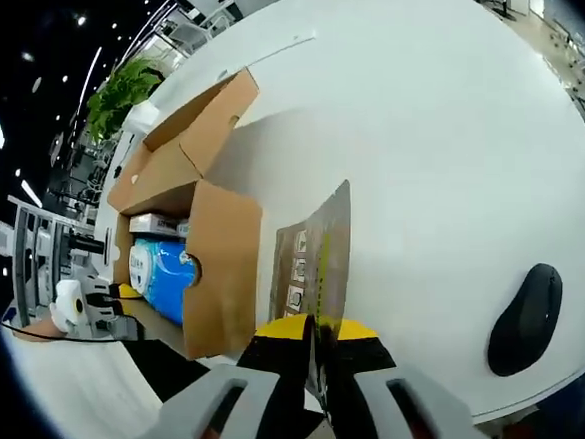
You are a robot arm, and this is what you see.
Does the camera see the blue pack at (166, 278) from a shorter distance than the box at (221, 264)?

no

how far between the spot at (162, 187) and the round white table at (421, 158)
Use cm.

Best guess: 27.3 cm.

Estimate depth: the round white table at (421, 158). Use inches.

6.5 in.

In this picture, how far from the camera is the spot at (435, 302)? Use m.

The spot at (435, 302) sits about 0.134 m away.

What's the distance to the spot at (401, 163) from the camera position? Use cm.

I'd say 17.5 cm.

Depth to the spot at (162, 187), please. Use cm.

Somewhere near 20.7 cm.

